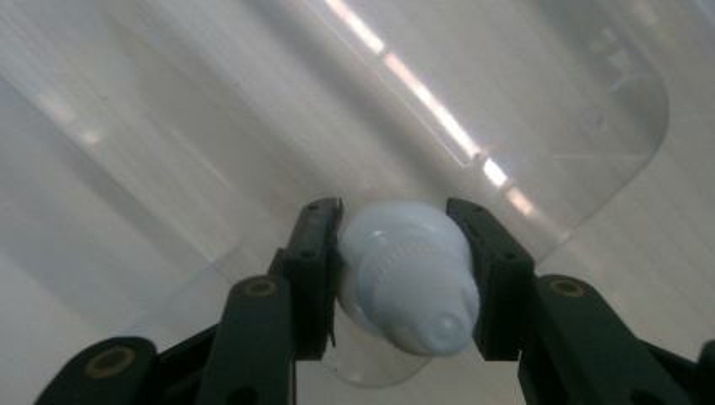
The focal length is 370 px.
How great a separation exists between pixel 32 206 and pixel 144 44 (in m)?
0.081

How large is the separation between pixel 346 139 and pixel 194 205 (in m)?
0.066

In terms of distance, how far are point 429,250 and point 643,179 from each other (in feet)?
0.418

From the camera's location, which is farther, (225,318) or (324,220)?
(324,220)

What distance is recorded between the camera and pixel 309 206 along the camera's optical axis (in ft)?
0.343

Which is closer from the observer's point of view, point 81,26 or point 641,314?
point 81,26

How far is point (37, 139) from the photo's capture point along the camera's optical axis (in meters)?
0.143

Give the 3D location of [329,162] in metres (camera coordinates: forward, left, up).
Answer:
(0.144, 0.011, 0.015)

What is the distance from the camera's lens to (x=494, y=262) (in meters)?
0.073

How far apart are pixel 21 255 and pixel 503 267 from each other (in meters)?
0.186

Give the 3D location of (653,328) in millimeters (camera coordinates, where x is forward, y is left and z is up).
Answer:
(156, -127, -54)

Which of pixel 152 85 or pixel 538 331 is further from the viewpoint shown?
pixel 152 85

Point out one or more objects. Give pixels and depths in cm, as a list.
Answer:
- small white bottle [408,282]: 6.3 cm

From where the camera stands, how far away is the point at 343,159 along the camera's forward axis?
0.143 metres

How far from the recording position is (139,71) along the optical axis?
0.452 feet

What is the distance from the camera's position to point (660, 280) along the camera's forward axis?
0.152 metres

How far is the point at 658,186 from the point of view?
0.145 metres

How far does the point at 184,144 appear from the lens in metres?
0.143
